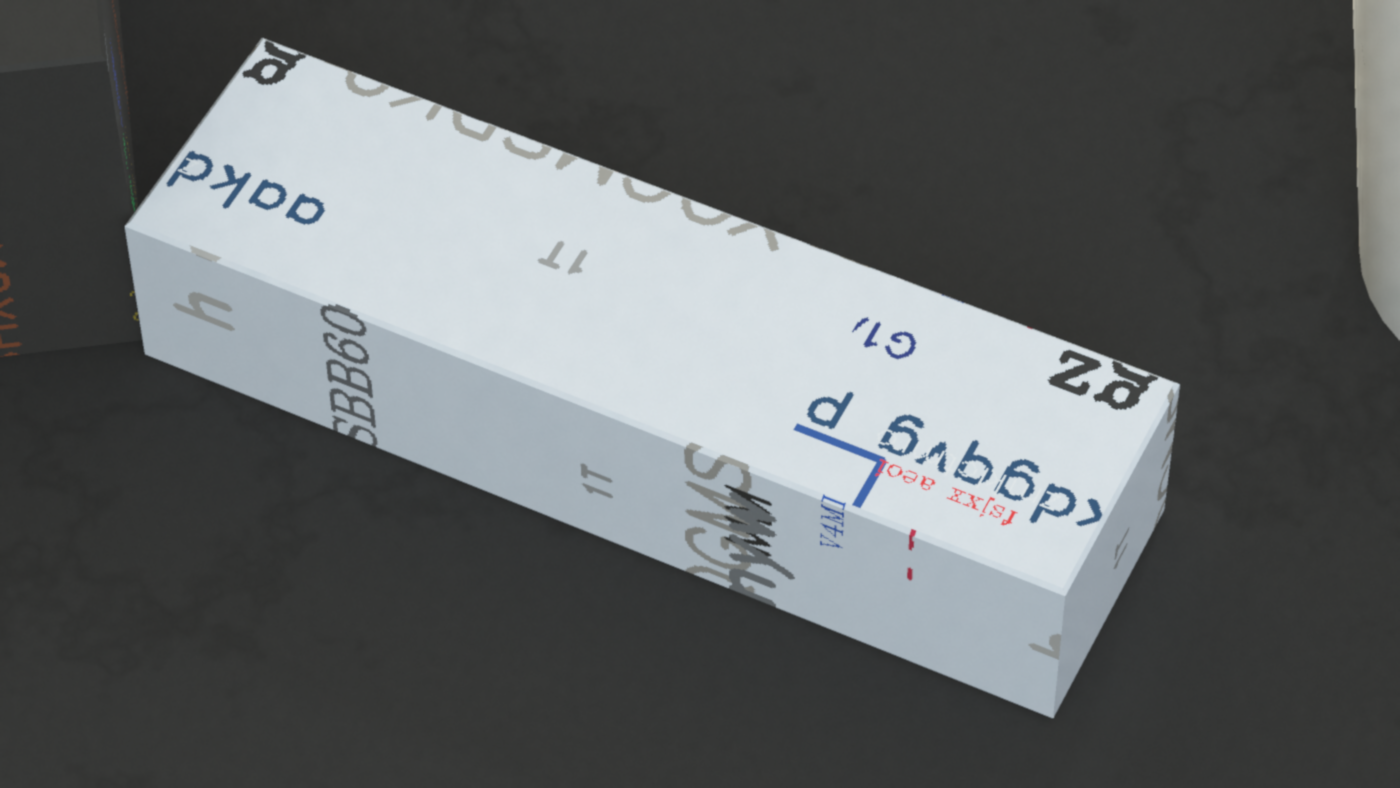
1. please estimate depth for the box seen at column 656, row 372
31.3 in from the camera.
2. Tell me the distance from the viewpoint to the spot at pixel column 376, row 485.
Looks like 32.6 in.
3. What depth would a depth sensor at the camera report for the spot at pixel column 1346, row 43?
About 35.0 in from the camera.
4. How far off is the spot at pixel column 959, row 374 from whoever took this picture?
The depth is 31.3 in.
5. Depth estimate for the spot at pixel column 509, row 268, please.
31.8 in or so.
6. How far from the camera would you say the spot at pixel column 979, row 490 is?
30.7 in or so.
